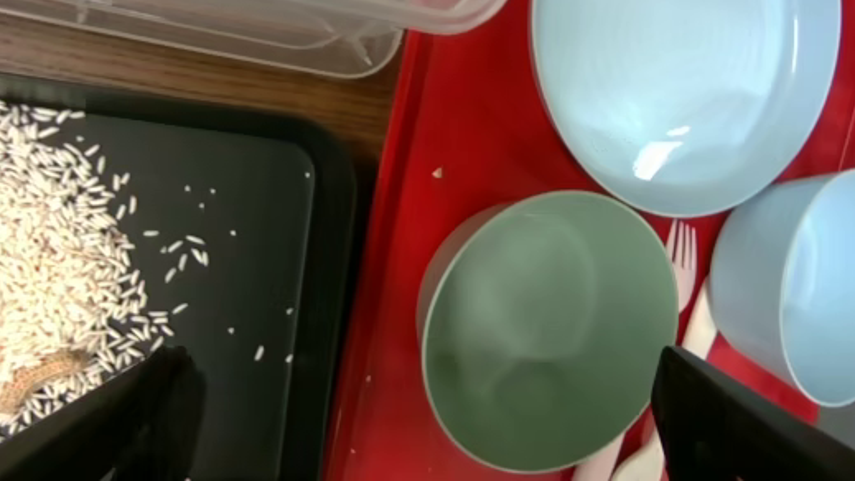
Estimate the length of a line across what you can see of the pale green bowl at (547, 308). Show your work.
Physical size ~ 11.6 cm
Edge pixels: (422, 346), (675, 318)
Size in the image = sqrt((675 - 422)**2 + (346 - 318)**2) = 255 px
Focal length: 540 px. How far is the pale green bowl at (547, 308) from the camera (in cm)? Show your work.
Depth = focal length * physical size / size in the image = 540 * 11.6 / 255 = 24.6 cm
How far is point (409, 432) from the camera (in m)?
0.252
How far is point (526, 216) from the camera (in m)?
0.248
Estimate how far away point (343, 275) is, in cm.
19.4
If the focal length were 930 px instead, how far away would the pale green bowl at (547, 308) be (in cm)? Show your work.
Depth = focal length * physical size / size in the image = 930 * 11.6 / 255 = 42.3 cm
